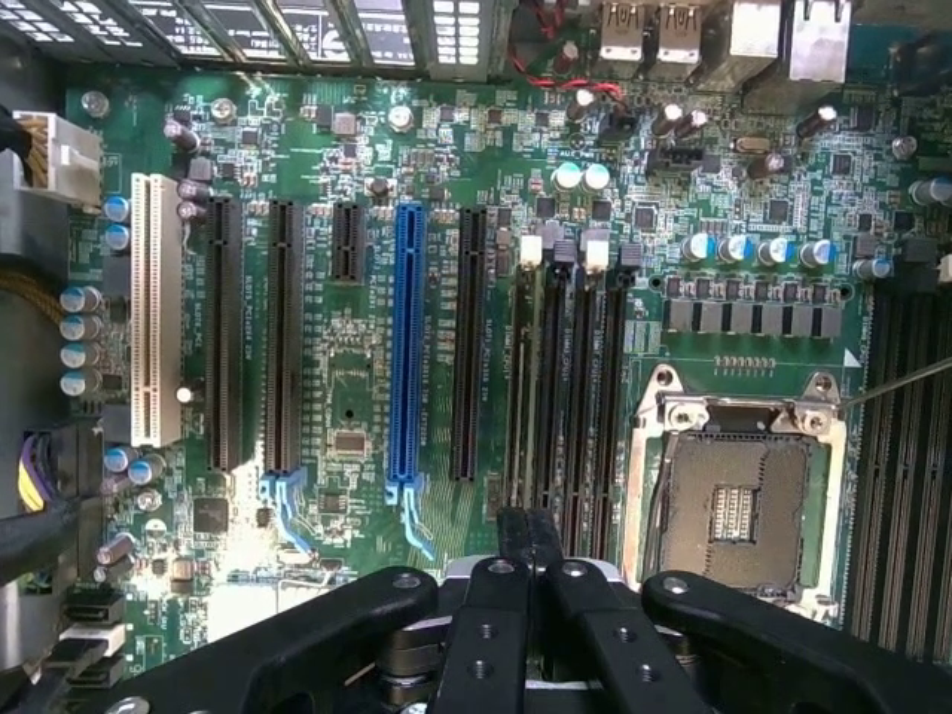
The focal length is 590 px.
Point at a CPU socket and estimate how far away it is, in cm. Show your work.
Location: (737, 491)
Opposite edges: (627, 485), (840, 497)
Span in pixels = √((840 − 627)² + (497 − 485)²) = 213 px
True span ≈ 7.7 cm
Depth = focal length × true span / span in pixels = 590 × 7.7 / 213 = 21.3 cm
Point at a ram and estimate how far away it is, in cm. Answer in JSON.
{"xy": [519, 372], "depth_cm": 19.7}
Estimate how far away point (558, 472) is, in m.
0.20
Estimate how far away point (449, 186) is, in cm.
19.4
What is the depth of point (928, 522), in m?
0.20
